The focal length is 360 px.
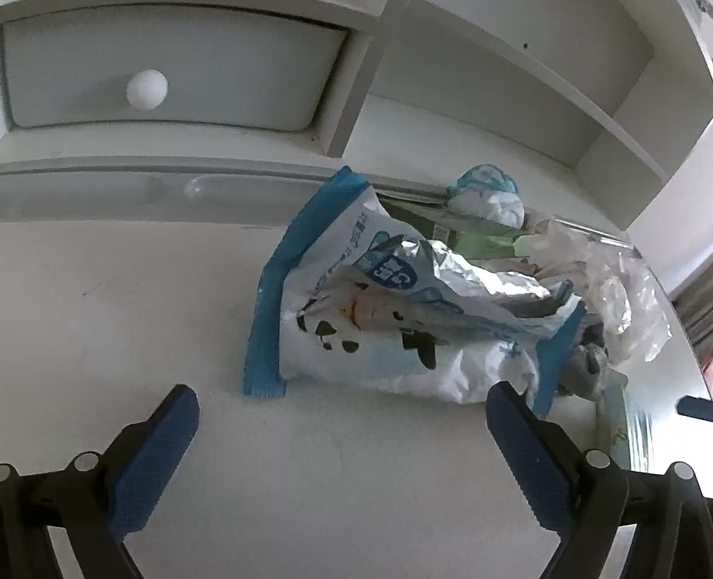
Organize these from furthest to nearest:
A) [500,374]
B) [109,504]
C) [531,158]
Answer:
[531,158] → [500,374] → [109,504]

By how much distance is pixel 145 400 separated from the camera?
0.108 meters

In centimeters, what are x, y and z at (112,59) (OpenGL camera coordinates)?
(-14.4, 13.9, -14.2)

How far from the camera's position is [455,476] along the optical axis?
135 millimetres

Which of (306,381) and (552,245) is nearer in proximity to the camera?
(306,381)

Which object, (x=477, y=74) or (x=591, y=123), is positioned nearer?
(x=477, y=74)

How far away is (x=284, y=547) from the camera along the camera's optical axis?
97mm

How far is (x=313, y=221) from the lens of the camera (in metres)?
0.119

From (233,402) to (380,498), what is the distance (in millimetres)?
67

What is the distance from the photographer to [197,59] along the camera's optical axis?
0.164 metres

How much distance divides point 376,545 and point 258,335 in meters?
0.091

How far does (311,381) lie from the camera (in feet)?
0.454

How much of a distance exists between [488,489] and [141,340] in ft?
0.531

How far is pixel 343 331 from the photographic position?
121 mm

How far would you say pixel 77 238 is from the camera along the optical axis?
13.1cm

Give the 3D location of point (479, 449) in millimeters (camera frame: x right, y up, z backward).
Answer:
(58, -74, -147)

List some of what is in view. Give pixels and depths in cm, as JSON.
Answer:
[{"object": "small blue-white wad", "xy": [488, 194], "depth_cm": 21.8}, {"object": "crumpled blue-and-white snack bag", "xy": [395, 310], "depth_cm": 12.6}, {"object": "white desk", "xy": [48, 328], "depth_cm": 10.4}, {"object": "knobbed drawer", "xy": [152, 79], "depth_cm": 15.6}]

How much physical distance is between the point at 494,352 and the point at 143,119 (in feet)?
0.800
